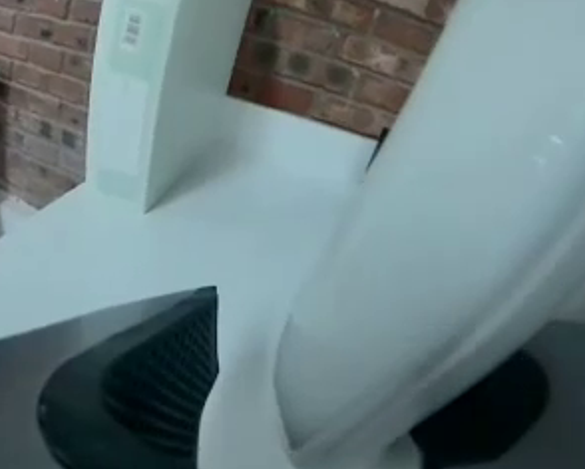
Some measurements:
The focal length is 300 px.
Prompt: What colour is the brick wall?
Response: Reddish brown.

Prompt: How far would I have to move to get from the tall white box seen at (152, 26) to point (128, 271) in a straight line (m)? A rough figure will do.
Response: approximately 0.20 metres

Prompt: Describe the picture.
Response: A tall pale box with a barcode label stands on a white surface in front of a brick wall, with a large smooth white curved part and dark ridged gripper fingers in the foreground.

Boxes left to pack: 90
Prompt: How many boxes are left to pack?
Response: There are 90 boxes left to pack.

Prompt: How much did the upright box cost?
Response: Can't tell from the photo.

